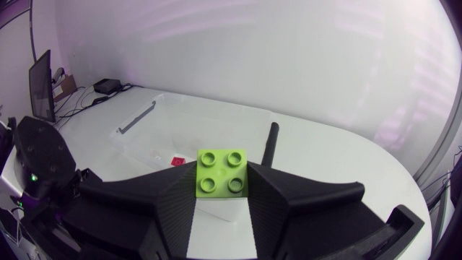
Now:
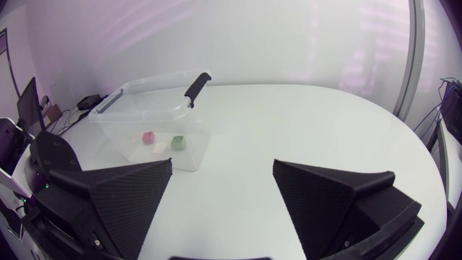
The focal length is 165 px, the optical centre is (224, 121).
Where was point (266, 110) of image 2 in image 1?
[310, 157]
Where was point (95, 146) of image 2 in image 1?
[108, 150]
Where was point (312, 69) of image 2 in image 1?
[356, 116]
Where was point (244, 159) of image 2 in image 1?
hidden
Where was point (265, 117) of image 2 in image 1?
[308, 166]
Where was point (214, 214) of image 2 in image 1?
out of view
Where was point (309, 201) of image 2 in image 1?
on the gripper
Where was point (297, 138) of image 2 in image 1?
hidden
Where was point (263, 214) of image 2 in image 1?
out of view
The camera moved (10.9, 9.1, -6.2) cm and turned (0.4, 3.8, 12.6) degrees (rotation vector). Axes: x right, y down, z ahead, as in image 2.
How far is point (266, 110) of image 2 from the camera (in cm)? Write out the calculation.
In image 1: (310, 157)
Lens distortion: too large to triangulate
Depth: about 51.3 cm
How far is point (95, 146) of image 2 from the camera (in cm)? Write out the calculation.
In image 1: (108, 150)
Lens distortion: too large to triangulate
Depth: about 49.4 cm
